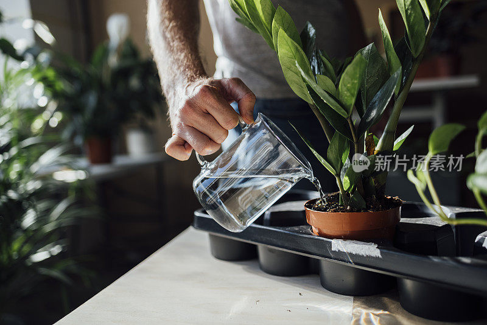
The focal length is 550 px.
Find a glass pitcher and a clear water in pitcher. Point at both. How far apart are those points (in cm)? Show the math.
Glass pitcher: pixel (250, 175), depth ≈ 66.0 cm
Clear water in pitcher: pixel (245, 195), depth ≈ 66.3 cm
Offset across the image ≈ 2.5 cm
Depth offset = 66.3 − 66.0 = 0.3 cm
Distance = √(offset across the image² + depth offset²) = √(2.5² + 0.3²) = 2.5 cm
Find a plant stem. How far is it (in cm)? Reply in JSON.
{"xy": [402, 97], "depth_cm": 61.4}
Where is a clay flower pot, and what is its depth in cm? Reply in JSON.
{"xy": [354, 223], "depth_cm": 61.2}
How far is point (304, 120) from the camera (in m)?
0.99
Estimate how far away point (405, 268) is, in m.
0.56
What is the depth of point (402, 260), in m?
0.56
